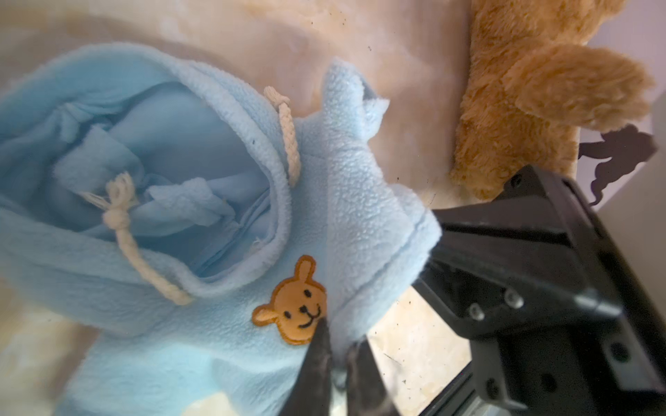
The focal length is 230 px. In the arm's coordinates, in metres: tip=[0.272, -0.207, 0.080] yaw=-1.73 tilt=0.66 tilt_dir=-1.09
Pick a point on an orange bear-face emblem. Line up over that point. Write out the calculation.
Orange bear-face emblem: pixel (295, 309)
Going straight down, the gripper lands at: (277, 271)
Offset right in the image ≈ -0.011 m (measured parallel to the ground, though from here the point appears right of the landing spot)
Offset up in the image ≈ 0.005 m (measured parallel to the ground, though from here the point appears below the landing spot)
Image right, in the arm's axes = (cos(yaw), sin(yaw)) = (cos(-1.73), sin(-1.73)) = (-0.159, -0.987)
Image up, in the arm's axes = (-sin(yaw), cos(yaw)) = (0.987, -0.159)
Move = offset right · image right + offset up · image up = -0.011 · (-0.159, -0.987) + 0.005 · (0.987, -0.159) = (0.007, 0.010) m
Target = tip + move = (0.272, -0.207) + (0.007, 0.010) = (0.279, -0.197) m
Distance to move = √(0.007² + 0.010²) = 0.012 m
Already lined up (within 0.02 m)? 0.012 < 0.02, so yes
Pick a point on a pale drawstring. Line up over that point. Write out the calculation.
Pale drawstring: pixel (121, 187)
Going straight down, the gripper lands at: (277, 271)
Offset right in the image ≈ -0.070 m
Offset up in the image ≈ 0.056 m
Image right, in the arm's axes = (cos(yaw), sin(yaw)) = (cos(-1.73), sin(-1.73)) = (-0.159, -0.987)
Image up, in the arm's axes = (-sin(yaw), cos(yaw)) = (0.987, -0.159)
Move = offset right · image right + offset up · image up = -0.070 · (-0.159, -0.987) + 0.056 · (0.987, -0.159) = (0.066, 0.060) m
Target = tip + move = (0.272, -0.207) + (0.066, 0.060) = (0.338, -0.147) m
Distance to move = √(0.066² + 0.060²) = 0.089 m
Already lined up (within 0.02 m)? 0.089 ≥ 0.02, so no
